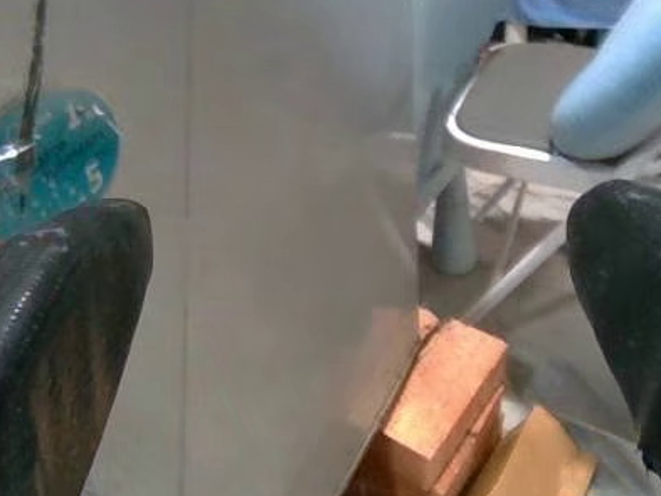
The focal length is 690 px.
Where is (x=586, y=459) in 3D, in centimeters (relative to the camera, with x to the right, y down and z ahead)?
(33.4, 27.5, 92.1)

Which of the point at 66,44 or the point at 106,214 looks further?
the point at 66,44

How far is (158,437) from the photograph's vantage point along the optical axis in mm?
407

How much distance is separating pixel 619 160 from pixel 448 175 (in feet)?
0.956

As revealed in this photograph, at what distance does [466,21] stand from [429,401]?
1.615 ft

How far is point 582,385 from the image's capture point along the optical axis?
1.023 metres

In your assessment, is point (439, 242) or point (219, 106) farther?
point (439, 242)

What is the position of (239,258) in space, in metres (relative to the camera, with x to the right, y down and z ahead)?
(-0.057, 0.006, 0.430)

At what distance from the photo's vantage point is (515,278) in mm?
912

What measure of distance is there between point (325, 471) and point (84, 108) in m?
0.472

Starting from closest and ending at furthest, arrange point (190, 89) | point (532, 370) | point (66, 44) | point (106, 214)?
point (106, 214)
point (66, 44)
point (190, 89)
point (532, 370)

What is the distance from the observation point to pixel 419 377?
83.2 centimetres

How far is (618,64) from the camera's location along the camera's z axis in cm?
71.2

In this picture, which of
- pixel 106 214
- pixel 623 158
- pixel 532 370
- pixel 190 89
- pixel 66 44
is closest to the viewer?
pixel 106 214

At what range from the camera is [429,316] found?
2.955 feet

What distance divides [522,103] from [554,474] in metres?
0.482

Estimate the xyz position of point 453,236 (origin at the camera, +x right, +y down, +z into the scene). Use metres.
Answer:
(0.208, -0.021, 1.166)

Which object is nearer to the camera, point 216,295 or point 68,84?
point 68,84

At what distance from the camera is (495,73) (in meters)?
0.985

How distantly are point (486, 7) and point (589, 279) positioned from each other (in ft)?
3.067

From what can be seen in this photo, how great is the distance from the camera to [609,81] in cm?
71.5

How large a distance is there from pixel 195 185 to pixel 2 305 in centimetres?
31.4

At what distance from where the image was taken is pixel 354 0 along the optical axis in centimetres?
49.3
